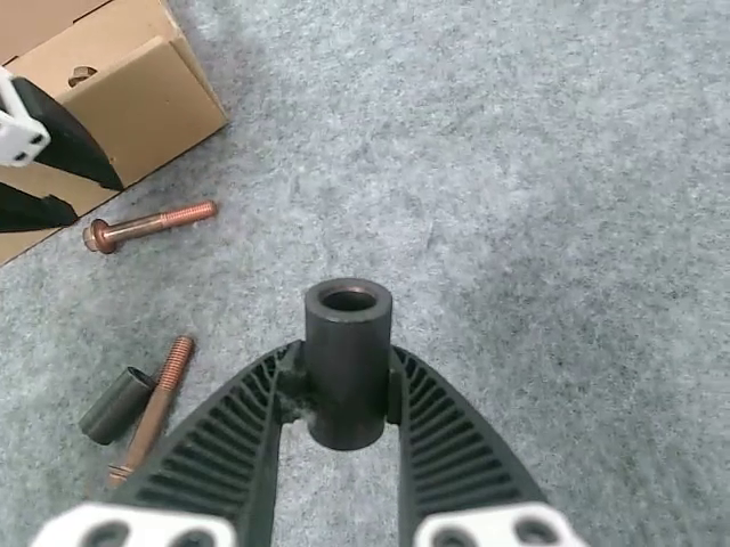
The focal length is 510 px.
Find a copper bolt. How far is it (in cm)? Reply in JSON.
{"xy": [103, 236], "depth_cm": 28.9}
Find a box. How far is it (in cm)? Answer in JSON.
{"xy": [148, 107], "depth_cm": 28.4}
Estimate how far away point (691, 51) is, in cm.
26.9
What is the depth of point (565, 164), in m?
0.258
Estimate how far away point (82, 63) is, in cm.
37.7
